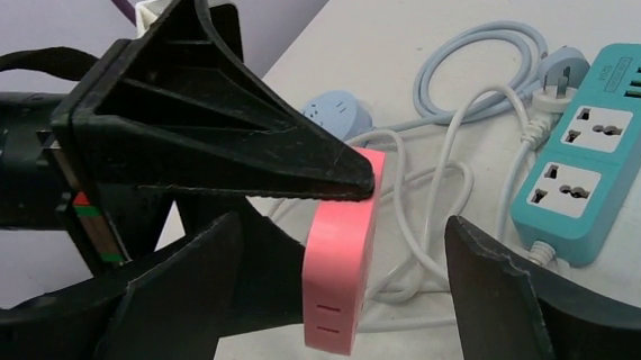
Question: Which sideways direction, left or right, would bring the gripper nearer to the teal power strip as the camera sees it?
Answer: Right.

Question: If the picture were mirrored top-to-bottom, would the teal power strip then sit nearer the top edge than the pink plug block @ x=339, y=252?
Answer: No.

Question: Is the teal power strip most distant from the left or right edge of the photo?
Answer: Left.

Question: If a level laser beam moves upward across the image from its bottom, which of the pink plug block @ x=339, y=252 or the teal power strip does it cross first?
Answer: The pink plug block.

